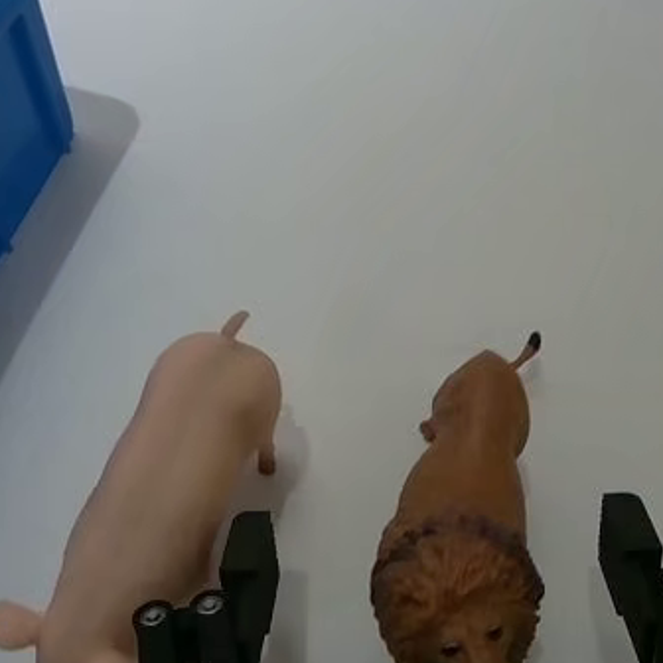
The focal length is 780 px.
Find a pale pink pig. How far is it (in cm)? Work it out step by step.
Pixel: (139, 545)
Endpoints: (88, 499), (207, 581)
Apparent span = sqrt((207 - 88)^2 + (581 - 499)^2) = 145 px
True span ≈ 3.1 cm
Depth = focal length * true span / apparent span = 780 * 3.1 / 145 = 16.7 cm
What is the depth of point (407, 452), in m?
0.225
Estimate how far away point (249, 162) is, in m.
0.285
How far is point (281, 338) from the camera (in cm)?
24.3
